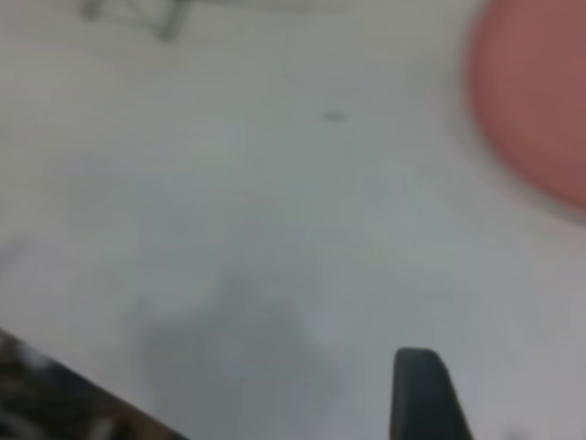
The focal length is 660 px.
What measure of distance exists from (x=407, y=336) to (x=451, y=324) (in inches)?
1.10

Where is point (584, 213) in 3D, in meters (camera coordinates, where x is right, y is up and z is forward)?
(0.175, 0.004, 0.407)

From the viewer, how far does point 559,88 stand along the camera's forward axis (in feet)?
1.43

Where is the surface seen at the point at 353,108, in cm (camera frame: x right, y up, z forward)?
(4.3, 8.1, 48.1)

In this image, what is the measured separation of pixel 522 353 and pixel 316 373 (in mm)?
124

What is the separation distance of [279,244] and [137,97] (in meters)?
0.19

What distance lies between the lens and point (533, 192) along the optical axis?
0.42 meters

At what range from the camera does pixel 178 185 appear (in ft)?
1.65

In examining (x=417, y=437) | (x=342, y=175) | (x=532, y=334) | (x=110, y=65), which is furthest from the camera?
(x=110, y=65)

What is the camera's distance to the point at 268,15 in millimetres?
531

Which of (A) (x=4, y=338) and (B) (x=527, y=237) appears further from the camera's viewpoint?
(A) (x=4, y=338)

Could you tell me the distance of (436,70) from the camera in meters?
0.47

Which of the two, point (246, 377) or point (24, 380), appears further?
point (24, 380)

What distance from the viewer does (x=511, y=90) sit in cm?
44.5

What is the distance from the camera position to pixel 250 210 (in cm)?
47.8

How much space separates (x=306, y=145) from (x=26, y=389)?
28.6 centimetres

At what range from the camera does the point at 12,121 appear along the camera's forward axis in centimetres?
57.7

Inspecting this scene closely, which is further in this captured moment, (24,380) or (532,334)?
(24,380)

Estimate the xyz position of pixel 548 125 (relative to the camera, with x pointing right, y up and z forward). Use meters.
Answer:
(0.162, 0.060, 0.429)

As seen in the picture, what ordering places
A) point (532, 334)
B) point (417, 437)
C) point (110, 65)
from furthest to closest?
point (110, 65) > point (532, 334) > point (417, 437)

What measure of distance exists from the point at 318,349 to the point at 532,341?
0.13m

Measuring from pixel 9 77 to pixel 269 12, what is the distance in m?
0.25

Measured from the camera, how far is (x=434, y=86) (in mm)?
467
